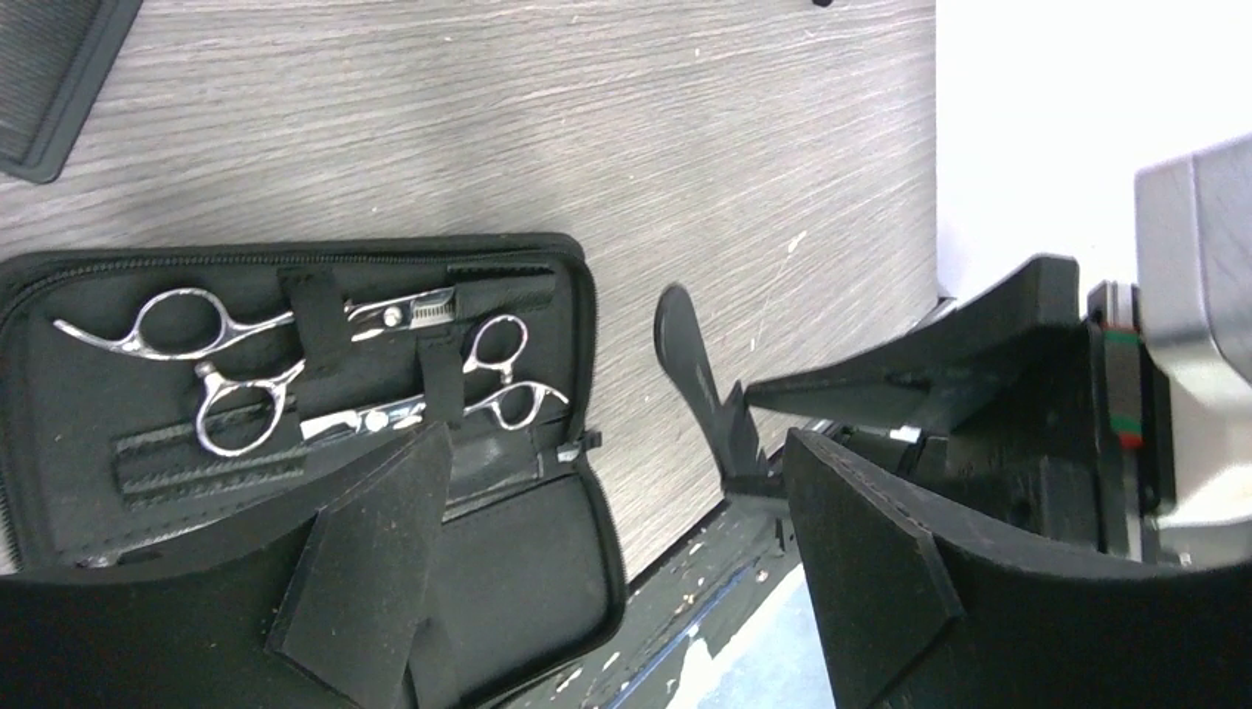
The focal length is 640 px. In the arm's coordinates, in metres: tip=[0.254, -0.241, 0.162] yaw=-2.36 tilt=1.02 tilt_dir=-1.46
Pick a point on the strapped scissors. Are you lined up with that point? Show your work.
Strapped scissors: pixel (220, 316)
Spot straight below the gripper: (359, 368)
Error right in the picture ≈ -0.046 m
Error up in the picture ≈ 0.023 m
Picture right, in the arm's axes = (cos(yaw), sin(yaw)) = (cos(-2.36), sin(-2.36)) = (-0.710, -0.704)
Picture up, in the arm's axes = (-sin(yaw), cos(yaw)) = (0.704, -0.710)
Move = error right · picture right + error up · picture up = -0.046 · (-0.710, -0.704) + 0.023 · (0.704, -0.710) = (0.049, 0.016) m
Goal = tip + move = (0.254, -0.241) + (0.049, 0.016) = (0.303, -0.225) m
Length of the move = √(0.049² + 0.016²) = 0.052 m
Lined up (within 0.02 m)? 0.052 ≥ 0.02, so no
